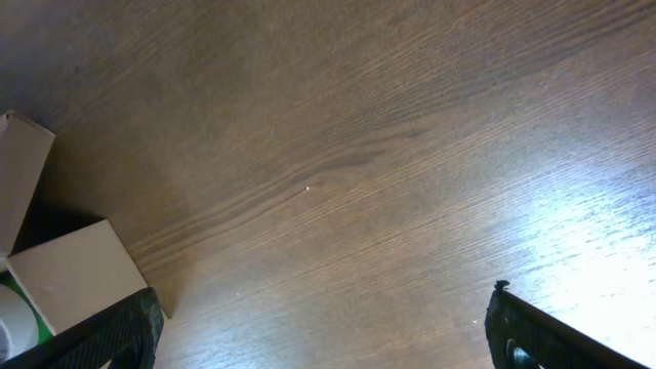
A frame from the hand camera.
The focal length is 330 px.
The photo places the point at [579, 244] at a depth of 27.5 cm.
Straight-line distance, the point at [289, 259] to the point at [213, 183]: 10.5 cm.
When the point at [491, 45] and the point at [213, 183] are compared by camera distance, the farther is the point at [213, 183].
Seen from the camera, the point at [259, 105] lies at a depth of 29.8 cm.
In camera coordinates, the point at [289, 259] has a depth of 32.8 cm.
Measured from the camera, the point at [427, 197] is 28.9 cm away.
